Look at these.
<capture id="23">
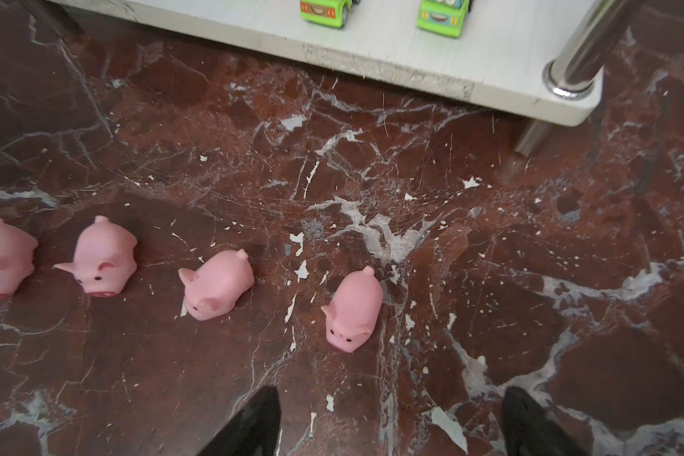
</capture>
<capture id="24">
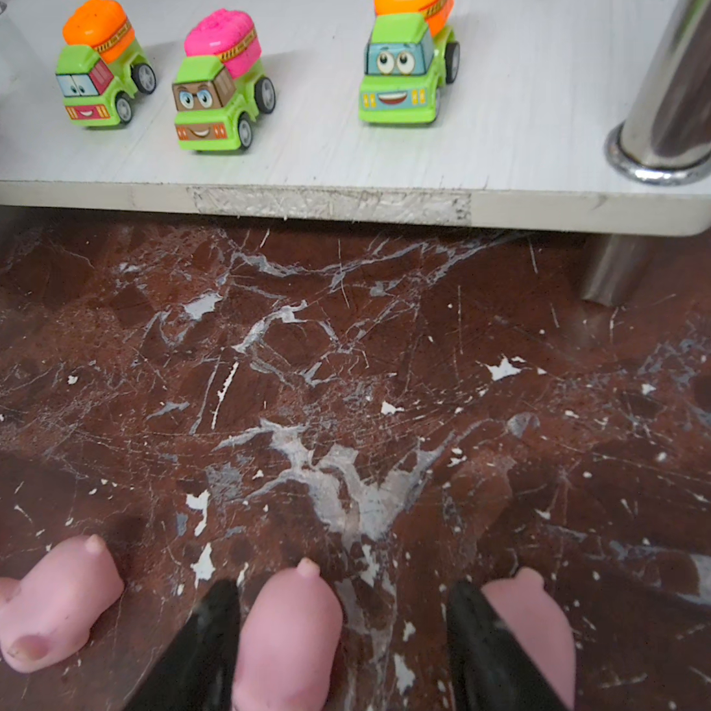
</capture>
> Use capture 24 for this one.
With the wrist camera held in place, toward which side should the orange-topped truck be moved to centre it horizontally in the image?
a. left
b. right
b.
